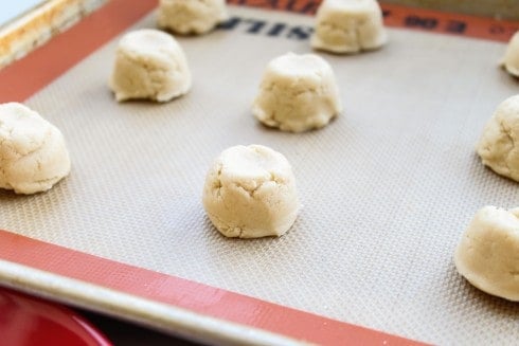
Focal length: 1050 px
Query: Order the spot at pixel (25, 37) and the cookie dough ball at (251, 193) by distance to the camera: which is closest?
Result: That would be the cookie dough ball at (251, 193).
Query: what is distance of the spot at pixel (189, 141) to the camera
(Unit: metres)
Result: 0.507 m, roughly.
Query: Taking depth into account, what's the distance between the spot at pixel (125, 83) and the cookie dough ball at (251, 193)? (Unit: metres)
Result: Close to 0.136 m.
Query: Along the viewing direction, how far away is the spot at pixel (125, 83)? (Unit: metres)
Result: It's 0.540 m away.
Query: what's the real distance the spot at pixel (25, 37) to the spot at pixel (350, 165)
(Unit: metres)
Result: Approximately 0.194 m.
